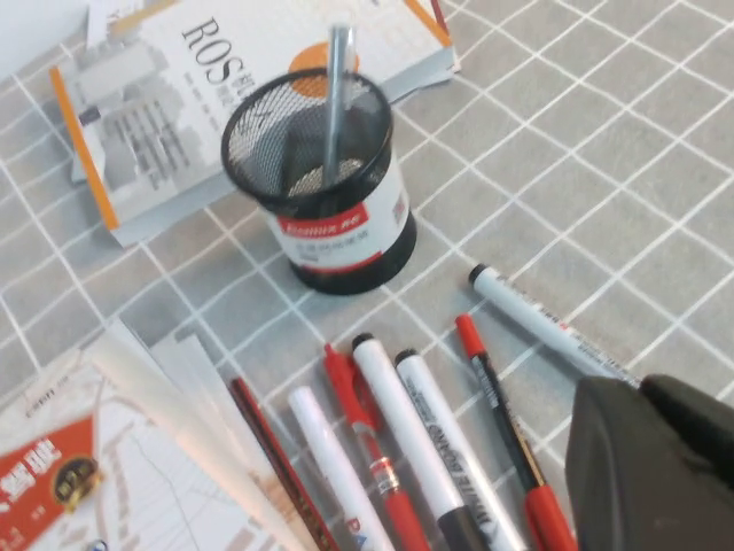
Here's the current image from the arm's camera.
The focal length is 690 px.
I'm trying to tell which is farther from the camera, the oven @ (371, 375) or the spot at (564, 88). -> Not in the image
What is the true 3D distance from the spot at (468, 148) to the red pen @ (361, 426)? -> Approx. 0.195 m
